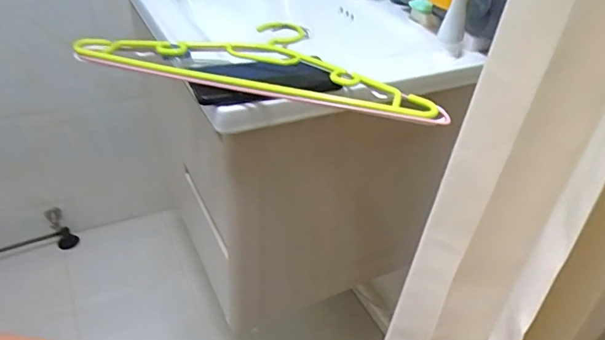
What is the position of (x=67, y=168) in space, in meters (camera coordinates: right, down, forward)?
(-0.691, -0.005, 1.363)

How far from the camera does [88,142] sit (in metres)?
1.337

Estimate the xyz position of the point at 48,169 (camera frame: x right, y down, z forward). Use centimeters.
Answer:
(-73.6, -0.3, 134.3)

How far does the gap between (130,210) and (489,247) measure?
1.287 m

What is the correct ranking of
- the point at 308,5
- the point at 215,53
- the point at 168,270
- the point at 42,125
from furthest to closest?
the point at 168,270 > the point at 42,125 > the point at 308,5 > the point at 215,53

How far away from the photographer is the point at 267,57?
529mm

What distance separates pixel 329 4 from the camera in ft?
2.801

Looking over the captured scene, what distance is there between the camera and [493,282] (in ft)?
1.260

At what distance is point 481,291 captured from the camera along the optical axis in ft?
1.279

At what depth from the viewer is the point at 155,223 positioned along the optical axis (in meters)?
1.449

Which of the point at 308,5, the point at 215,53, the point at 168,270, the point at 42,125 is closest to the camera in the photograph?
the point at 215,53

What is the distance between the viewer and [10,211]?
1353 mm

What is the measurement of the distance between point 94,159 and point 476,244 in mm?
1256

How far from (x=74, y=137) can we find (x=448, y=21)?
111.9cm

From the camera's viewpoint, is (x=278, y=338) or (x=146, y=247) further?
(x=146, y=247)

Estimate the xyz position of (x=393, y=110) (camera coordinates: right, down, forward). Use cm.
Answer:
(8.6, -5.7, 44.0)

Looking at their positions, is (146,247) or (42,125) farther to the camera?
(146,247)

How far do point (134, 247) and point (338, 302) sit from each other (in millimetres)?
690

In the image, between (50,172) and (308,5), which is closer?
(308,5)

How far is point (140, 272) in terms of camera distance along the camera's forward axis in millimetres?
1446

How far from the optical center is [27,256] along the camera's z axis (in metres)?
1.387

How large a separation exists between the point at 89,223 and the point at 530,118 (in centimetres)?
140.8

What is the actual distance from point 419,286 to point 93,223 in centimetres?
123.1
